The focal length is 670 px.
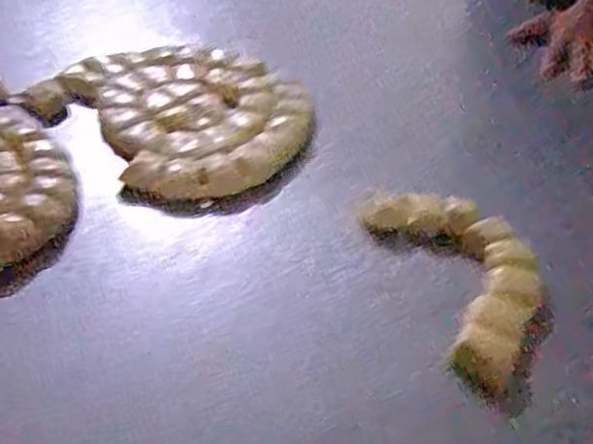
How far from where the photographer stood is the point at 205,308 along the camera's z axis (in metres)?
0.569

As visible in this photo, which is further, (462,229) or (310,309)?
(462,229)

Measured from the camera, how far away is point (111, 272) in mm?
588

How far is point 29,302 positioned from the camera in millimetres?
551

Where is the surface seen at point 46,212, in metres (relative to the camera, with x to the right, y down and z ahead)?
(-0.230, -0.009, 0.618)

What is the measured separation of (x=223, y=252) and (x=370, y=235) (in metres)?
0.149

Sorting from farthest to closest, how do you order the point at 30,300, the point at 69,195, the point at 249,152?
the point at 249,152 → the point at 69,195 → the point at 30,300

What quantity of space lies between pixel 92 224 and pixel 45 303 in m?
0.101

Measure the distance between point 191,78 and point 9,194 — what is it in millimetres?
299

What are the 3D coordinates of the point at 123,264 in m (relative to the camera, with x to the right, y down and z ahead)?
(-0.154, 0.038, 0.597)

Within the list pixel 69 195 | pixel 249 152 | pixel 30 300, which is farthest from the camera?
pixel 249 152

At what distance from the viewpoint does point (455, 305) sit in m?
0.593

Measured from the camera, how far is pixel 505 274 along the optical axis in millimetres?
613

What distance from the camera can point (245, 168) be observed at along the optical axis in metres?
0.709

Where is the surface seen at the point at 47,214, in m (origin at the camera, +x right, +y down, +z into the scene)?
(-0.229, -0.007, 0.618)

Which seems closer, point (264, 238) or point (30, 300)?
point (30, 300)

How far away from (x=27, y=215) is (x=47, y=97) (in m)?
0.227

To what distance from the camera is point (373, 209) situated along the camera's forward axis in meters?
0.684

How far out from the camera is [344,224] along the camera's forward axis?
673mm

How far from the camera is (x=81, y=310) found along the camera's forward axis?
551 mm

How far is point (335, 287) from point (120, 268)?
192 mm

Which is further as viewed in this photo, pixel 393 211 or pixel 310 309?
pixel 393 211

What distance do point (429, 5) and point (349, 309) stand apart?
0.595m
